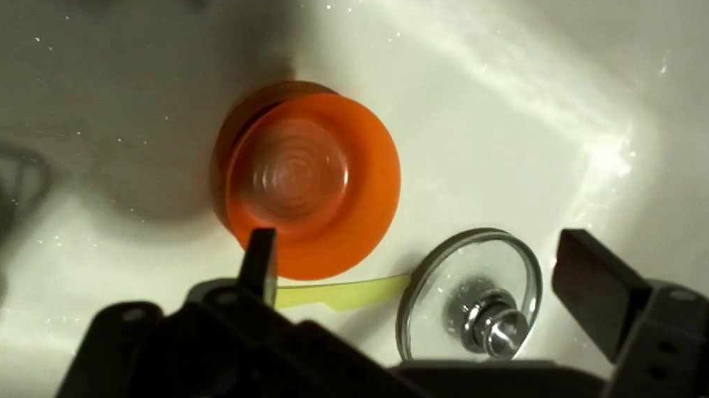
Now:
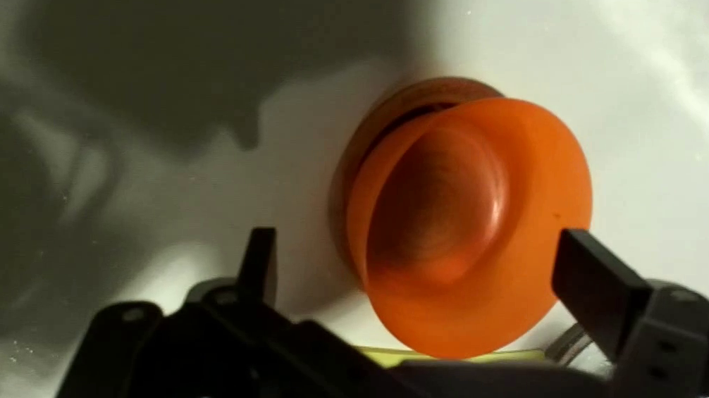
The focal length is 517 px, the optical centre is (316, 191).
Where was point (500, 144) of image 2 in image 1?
[332, 124]
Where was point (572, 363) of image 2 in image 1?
[432, 280]
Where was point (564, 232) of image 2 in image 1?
on the gripper
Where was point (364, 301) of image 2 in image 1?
hidden
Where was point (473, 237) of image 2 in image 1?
[329, 194]
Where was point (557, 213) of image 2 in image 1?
[382, 168]
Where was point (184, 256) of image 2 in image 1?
[108, 233]
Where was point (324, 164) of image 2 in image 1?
[200, 156]
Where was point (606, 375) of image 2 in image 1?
[461, 287]
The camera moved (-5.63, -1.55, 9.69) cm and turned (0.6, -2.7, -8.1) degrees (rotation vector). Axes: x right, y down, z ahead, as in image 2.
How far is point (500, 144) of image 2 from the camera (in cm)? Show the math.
In image 1: (332, 124)
Lens distortion: small
With the camera's turn undone = (332, 124) rotated by (-0.6, 2.7, 8.1) degrees = (365, 134)
Parallax in x = 365 - 500 = -135 px
Pixels from centre = 365 - 316 = 49 px
Depth = (focal length × move right - pixels from centre × move ahead) / parallax = (517 × (-5.63) - 49 × 9.69) / (-135) = (-2910.71 - 474.81) / (-135) = -3385.52 / (-135) = 25.1 cm
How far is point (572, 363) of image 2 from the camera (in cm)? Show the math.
In image 1: (432, 280)
Lens distortion: small
With the camera's turn undone = (432, 280) rotated by (-0.6, 2.7, 8.1) degrees = (444, 304)
Parallax in x = 444 - 572 = -128 px
Pixels from centre = 444 - 316 = 128 px
Depth = (focal length × move right - pixels from centre × move ahead) / parallax = (517 × (-5.63) - 128 × 9.69) / (-128) = (-2910.71 - 1240.32) / (-128) = -4151.03 / (-128) = 32.4 cm
